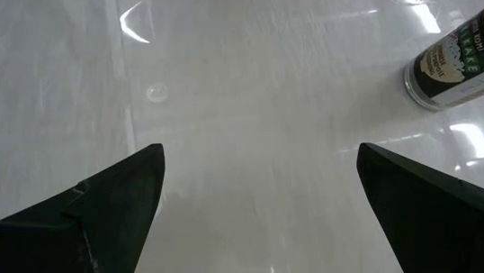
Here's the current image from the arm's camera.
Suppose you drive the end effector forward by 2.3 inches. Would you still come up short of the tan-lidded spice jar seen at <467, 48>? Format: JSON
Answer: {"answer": true}
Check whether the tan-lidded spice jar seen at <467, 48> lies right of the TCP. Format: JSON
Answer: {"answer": true}
